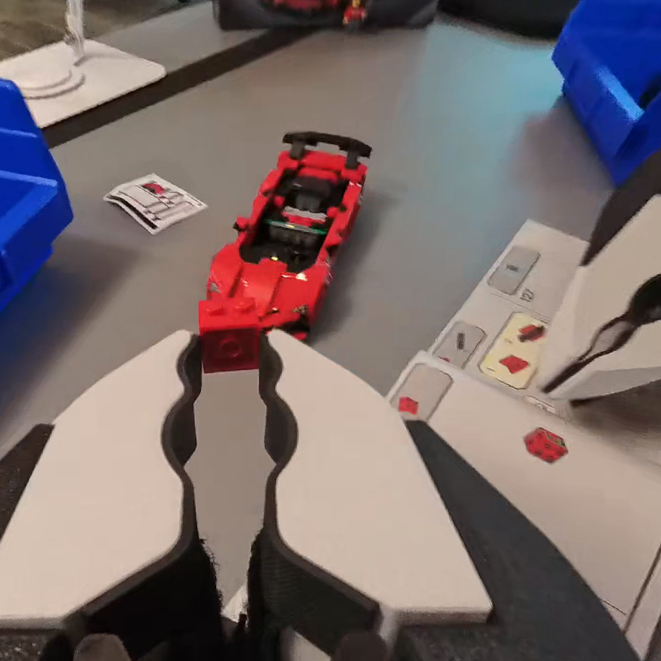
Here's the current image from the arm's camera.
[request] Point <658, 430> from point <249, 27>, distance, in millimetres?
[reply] Around 619 millimetres, point to point.
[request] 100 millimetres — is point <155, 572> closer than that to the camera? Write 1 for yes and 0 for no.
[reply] 1
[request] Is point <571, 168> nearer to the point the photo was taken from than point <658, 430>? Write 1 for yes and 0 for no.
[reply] 0
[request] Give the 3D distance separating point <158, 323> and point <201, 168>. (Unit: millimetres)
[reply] About 180 millimetres apart.
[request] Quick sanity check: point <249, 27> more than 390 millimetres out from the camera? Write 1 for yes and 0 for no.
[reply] 1
